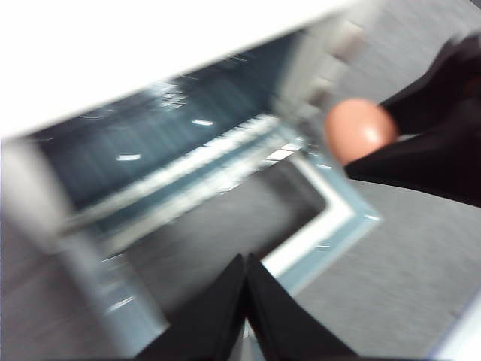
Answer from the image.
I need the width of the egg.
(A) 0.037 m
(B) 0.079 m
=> A
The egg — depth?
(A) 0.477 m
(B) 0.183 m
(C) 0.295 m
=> B
